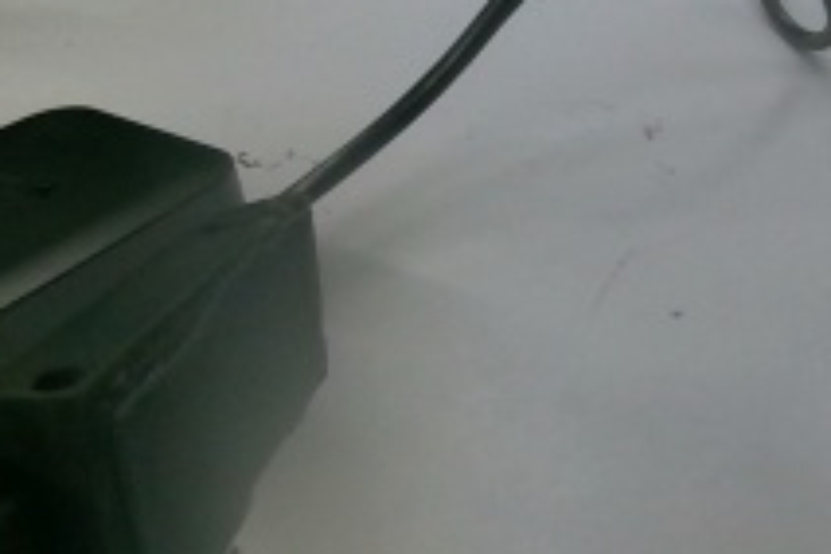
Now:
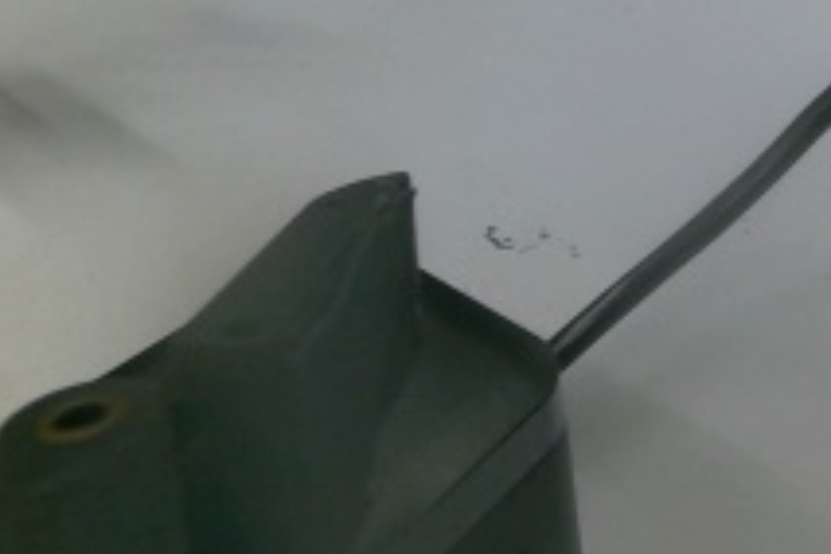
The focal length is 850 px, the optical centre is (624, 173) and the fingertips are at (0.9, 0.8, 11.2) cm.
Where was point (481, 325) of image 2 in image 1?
[171, 144]
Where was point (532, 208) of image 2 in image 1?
[281, 137]
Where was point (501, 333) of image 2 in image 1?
[183, 147]
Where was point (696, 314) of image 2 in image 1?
[415, 195]
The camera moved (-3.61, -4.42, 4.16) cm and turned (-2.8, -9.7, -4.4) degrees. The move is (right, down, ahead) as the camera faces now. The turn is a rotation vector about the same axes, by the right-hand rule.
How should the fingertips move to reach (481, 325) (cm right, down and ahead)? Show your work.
In image 1: (171, 144)
Lens distortion: small
Corrected for the turn = (171, 144) rotated by (2.8, 9.7, 4.4) degrees = (345, 79)
Disparity in y = 79 − 325 = -246 px
Pixels from centre = 79 − 173 = -94 px
Depth = (focal length × move down − pixels from centre × move ahead) / disparity = (850 × (-4.42) − (-94) × 4.16) / (-246) = (-3757 − (-391.04)) / (-246) = -3365.96 / (-246) = 13.7 cm
Right of the camera = (x − centre x) × depth / focal length = (481 − 624) × 13.7 / 850 = -2.3 cm
Down from the camera = (y − centre y) × depth / focal length = (325 − 173) × 13.7 / 850 = 2.4 cm
Offset = (right, down, depth) − fingertips = (-2.3, 2.4, 13.7) − (0.9, 0.8, 11.2) = (-3.2, 1.6, 2.5) cm
Between the fingers? no
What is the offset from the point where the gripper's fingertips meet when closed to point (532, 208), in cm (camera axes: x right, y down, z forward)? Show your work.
In image 1: (281, 137)
Lens distortion: small
Corrected for the turn = (281, 137) rotated by (2.8, 9.7, 4.4) degrees = (443, 78)
Disparity in y = 78 − 208 = -130 px
Pixels from centre = 78 − 173 = -95 px
Depth = (focal length × move down − pixels from centre × move ahead) / disparity = (850 × (-4.42) − (-95) × 4.16) / (-130) = (-3757 − (-395.2)) / (-130) = -3361.8 / (-130) = 25.9 cm
Right of the camera = (x − centre x) × depth / focal length = (532 − 624) × 25.9 / 850 = -2.8 cm
Down from the camera = (y − centre y) × depth / focal length = (208 − 173) × 25.9 / 850 = 1.1 cm
Offset = (right, down, depth) − fingertips = (-2.8, 1.1, 25.9) − (0.9, 0.8, 11.2) = (-3.7, 0.3, 14.7) cm
Between the fingers? no
